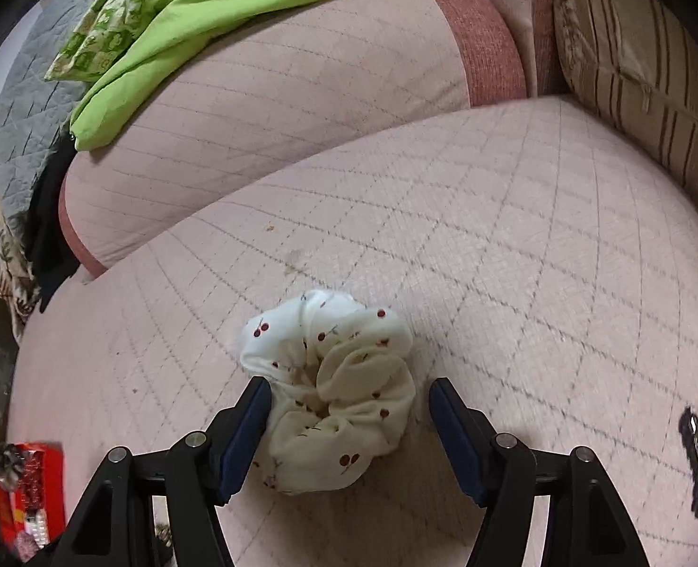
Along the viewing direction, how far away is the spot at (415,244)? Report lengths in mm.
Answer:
About 170 mm.
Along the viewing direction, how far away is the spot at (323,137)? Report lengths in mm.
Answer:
About 303 mm.
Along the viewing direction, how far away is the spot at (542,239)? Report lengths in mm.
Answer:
About 144 mm.
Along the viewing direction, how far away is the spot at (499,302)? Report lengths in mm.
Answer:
About 132 mm.
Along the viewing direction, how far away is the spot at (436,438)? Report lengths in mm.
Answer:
About 107 mm.
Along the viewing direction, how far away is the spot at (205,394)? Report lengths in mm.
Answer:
About 158 mm.
